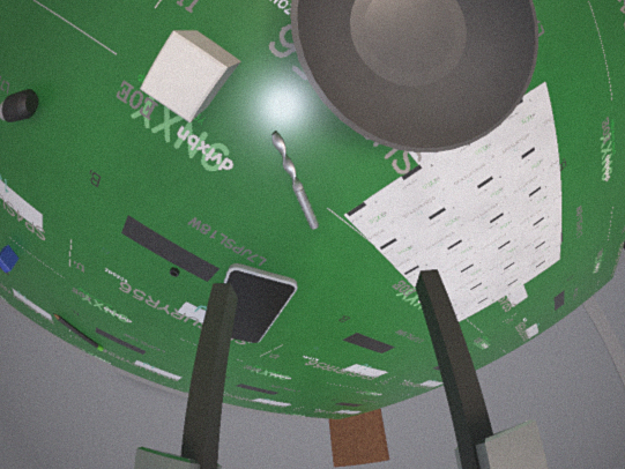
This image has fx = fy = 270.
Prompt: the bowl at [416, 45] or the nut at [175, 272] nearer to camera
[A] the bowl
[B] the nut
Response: [A] the bowl

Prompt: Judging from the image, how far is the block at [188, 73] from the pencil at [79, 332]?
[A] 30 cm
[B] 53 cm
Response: [B] 53 cm

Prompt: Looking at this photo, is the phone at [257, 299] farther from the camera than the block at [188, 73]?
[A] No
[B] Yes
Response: [B] Yes

